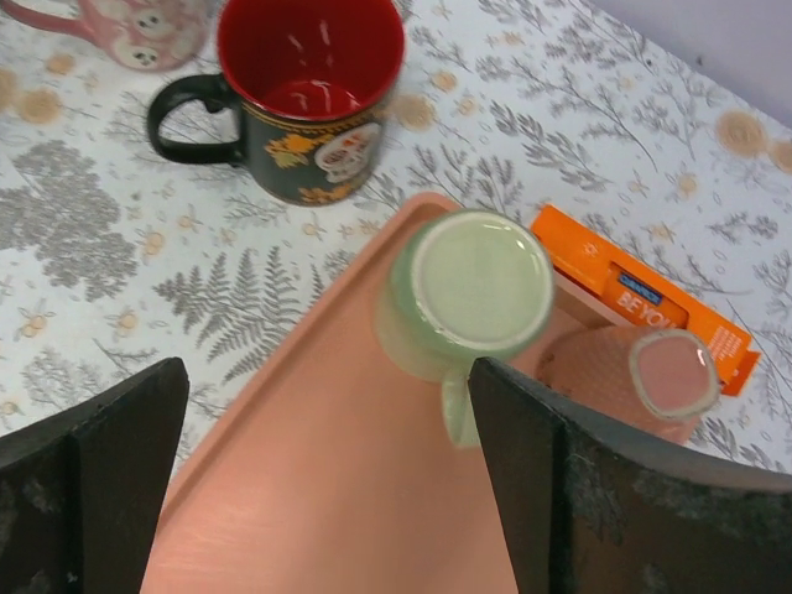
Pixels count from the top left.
Seen from the wrist camera, if the pale green mug @ (465, 297) were carried over to a box held by the gripper, which way would the pale green mug @ (465, 297) move, left or right?
Answer:
left
Would moving the handle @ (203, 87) rightward in the camera view bring it horizontally closer to the pale green mug @ (465, 297)?
Answer:
yes
Which half of the photo would a careless crop have to discard to lose the handle, left or right?
Answer:
left
Is the pink mug @ (149, 31) more or less of a hazard to an arm working on the right side of the view than to one on the left?
Answer:
less
Measured horizontally, which side edge of the photo is a longer distance from the pink mug @ (149, 31): right or left?
Answer:
right
